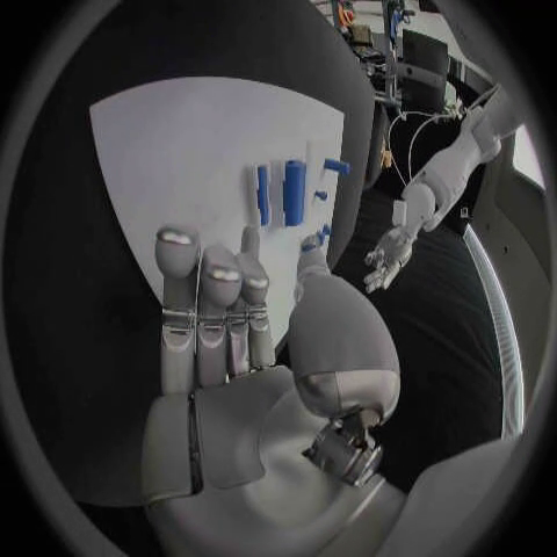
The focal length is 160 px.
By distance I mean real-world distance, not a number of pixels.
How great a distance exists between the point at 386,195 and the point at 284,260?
309.2cm

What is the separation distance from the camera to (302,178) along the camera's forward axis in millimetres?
152

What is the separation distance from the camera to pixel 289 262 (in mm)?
262

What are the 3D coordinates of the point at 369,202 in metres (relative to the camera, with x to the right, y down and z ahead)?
(1.483, -0.929, 2.037)

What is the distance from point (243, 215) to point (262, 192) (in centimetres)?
2.8

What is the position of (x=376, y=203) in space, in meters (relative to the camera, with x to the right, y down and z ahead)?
(1.614, -0.928, 2.029)

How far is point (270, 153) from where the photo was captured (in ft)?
0.471

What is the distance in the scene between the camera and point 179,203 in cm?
9.8

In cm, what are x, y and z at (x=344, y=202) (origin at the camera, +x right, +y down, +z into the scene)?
(21.1, -18.0, 41.9)

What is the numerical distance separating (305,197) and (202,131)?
0.168 m

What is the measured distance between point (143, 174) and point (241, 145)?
8.3cm

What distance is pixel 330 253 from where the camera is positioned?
1.556 ft

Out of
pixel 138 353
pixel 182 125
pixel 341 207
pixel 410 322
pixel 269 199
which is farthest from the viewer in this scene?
pixel 410 322

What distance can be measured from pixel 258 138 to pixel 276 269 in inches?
5.82

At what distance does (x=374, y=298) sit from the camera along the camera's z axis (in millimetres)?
979

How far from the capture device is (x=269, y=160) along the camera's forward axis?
0.146 m

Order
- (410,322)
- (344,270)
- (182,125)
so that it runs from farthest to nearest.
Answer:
(344,270) → (410,322) → (182,125)

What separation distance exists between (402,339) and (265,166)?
113.2 cm

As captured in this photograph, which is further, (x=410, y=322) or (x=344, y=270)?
(x=344, y=270)

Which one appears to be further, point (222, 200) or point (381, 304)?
point (381, 304)

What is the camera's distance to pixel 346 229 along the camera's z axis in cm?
56.5

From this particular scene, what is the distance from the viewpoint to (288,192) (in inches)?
6.20

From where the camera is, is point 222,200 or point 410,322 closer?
point 222,200
